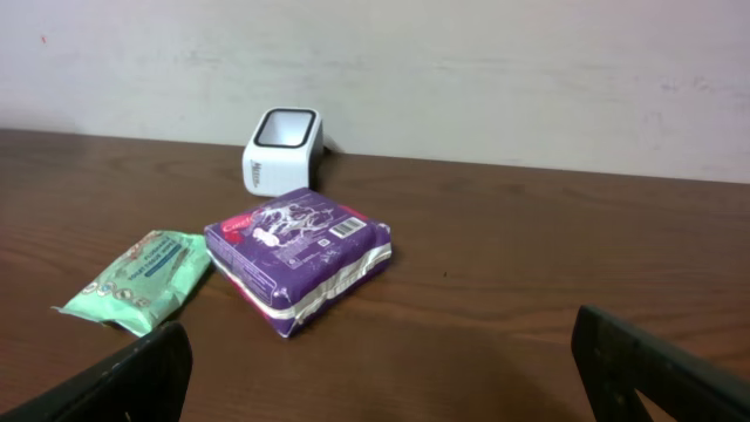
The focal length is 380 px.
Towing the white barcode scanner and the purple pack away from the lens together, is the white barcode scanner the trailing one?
No

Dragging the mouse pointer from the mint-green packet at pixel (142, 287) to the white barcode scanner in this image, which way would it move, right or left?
Right

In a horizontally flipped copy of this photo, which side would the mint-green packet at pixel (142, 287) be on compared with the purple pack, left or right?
Right

